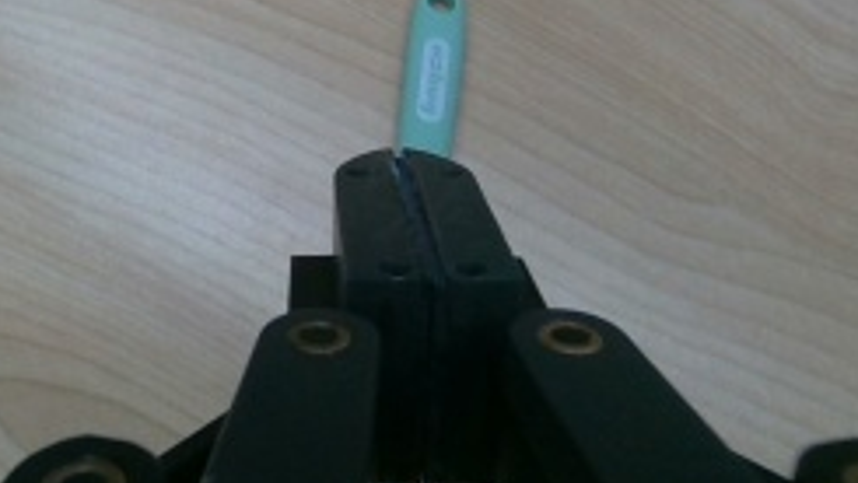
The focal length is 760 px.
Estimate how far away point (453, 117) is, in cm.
20.1
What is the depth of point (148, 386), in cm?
18.0
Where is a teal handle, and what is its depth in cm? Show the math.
Position in the image: (439, 19)
Endpoints: (409, 62), (465, 68)
Span in the image = sqrt((465 - 409)^2 + (68 - 62)^2) = 56 px
Actual span: about 1.5 cm
Depth = focal length * actual span / span in the image = 760 * 1.5 / 56 = 20.4 cm
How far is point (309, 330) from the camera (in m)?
0.072
